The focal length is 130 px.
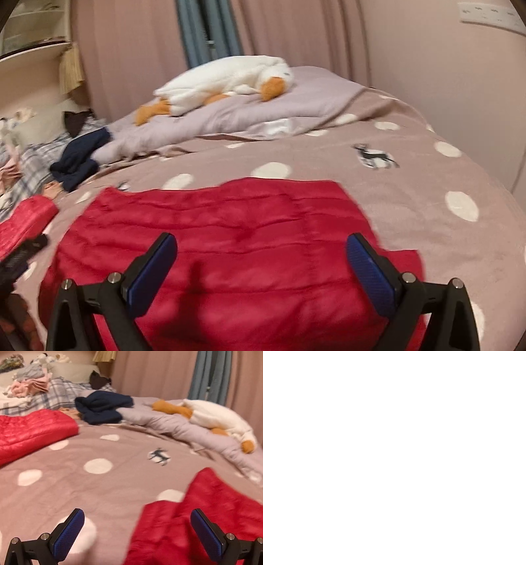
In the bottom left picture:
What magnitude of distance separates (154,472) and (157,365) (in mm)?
1373

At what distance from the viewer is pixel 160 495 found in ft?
0.793

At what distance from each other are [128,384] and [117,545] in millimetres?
1596

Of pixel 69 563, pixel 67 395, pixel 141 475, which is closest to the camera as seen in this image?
pixel 69 563

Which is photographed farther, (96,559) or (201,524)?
(96,559)

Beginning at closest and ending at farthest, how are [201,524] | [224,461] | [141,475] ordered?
[201,524] < [141,475] < [224,461]

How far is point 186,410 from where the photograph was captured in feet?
2.115

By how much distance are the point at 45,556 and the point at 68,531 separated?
3.1 cm

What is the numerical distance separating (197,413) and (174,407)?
5.67 inches

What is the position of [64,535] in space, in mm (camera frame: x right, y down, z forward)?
(-47, 50, 66)

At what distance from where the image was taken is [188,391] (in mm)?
1099

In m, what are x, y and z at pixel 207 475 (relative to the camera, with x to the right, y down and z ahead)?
(0.130, 0.027, 0.191)

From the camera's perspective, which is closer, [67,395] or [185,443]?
[185,443]

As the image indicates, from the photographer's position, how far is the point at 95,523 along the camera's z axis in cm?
17.0

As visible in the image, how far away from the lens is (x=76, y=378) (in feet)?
3.243

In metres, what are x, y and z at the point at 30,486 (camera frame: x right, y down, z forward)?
(-0.220, 0.053, 0.205)

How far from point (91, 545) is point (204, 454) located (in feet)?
1.537

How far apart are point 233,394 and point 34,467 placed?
1511mm

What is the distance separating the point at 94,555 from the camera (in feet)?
0.408

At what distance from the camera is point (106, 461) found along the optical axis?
32.5 cm

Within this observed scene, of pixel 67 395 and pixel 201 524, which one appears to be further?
pixel 67 395

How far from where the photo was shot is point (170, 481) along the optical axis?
290mm

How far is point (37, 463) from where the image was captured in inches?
10.97
